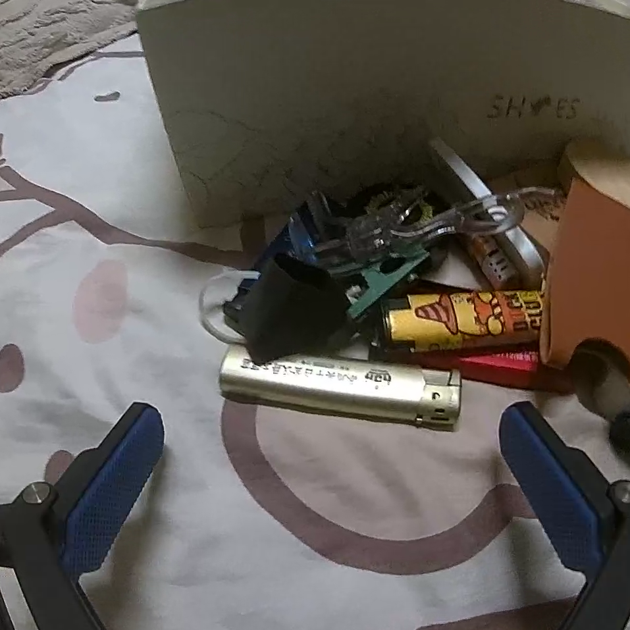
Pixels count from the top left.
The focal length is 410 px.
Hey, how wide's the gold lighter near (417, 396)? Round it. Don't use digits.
two centimetres

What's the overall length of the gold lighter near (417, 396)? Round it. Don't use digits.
eight centimetres

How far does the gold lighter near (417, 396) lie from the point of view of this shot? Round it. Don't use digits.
twelve centimetres

